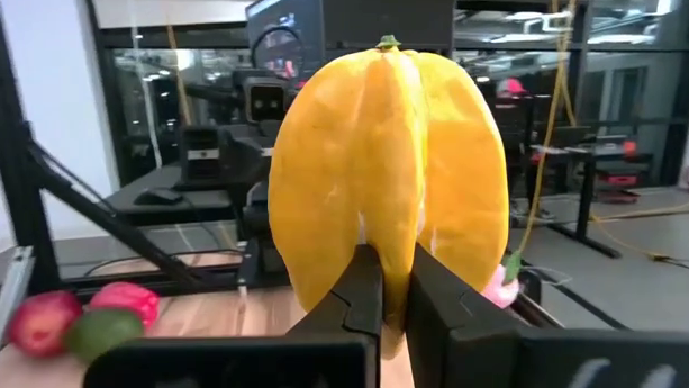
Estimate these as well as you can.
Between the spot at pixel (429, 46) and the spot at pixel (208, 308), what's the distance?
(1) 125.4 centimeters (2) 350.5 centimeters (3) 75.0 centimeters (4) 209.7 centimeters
2
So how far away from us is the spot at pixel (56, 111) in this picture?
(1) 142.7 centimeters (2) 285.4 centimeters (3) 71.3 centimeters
2
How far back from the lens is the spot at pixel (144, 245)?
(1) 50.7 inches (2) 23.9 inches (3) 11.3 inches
2
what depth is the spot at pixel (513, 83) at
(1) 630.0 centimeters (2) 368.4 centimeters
2
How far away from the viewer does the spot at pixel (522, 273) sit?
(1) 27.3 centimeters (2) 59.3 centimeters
2
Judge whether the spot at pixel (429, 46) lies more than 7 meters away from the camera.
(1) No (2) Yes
1
